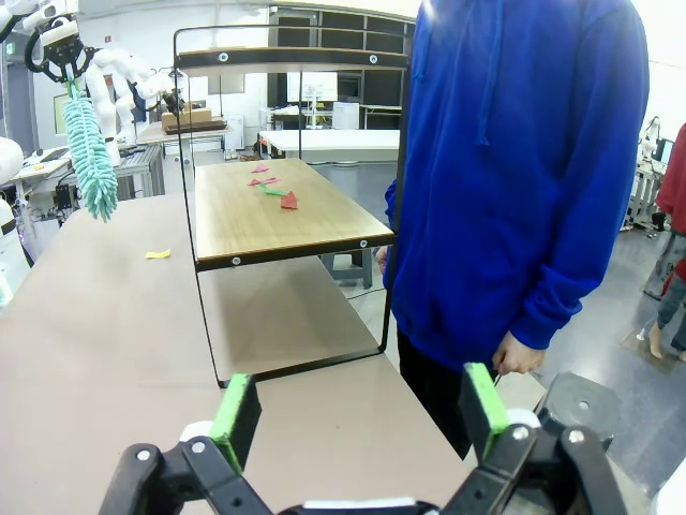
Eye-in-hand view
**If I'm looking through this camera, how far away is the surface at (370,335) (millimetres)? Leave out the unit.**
517

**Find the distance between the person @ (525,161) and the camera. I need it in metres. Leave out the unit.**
0.379

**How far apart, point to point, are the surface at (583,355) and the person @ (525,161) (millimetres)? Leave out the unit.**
1827

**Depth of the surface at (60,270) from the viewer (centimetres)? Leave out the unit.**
62.4

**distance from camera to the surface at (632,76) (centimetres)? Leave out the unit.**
27.4

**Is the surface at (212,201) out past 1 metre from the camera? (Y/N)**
N

